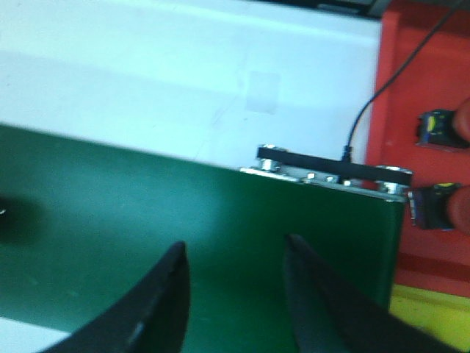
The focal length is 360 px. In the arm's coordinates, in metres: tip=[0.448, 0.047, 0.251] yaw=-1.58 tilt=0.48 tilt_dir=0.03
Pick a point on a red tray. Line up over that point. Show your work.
Red tray: pixel (435, 257)
Going straight down, the gripper lands at: (244, 236)
Error right in the picture ≈ 0.171 m
Error up in the picture ≈ -0.025 m
Picture right, in the arm's axes = (cos(yaw), sin(yaw)) = (cos(-1.58), sin(-1.58)) = (-0.009, -1.000)
Picture up, in the arm's axes = (-sin(yaw), cos(yaw)) = (1.000, -0.009)
Move = error right × picture right + error up × picture up = 0.171 × (-0.009, -1.000) + (-0.025) × (1.000, -0.009) = (-0.027, -0.171) m
Target = tip + move = (0.448, 0.047) + (-0.027, -0.171) = (0.421, -0.124) m
Distance to move = √((-0.027)² + (-0.171)²) = 0.173 m
Lined up before the move (within 0.02 m)? 0.173 ≥ 0.02, so no
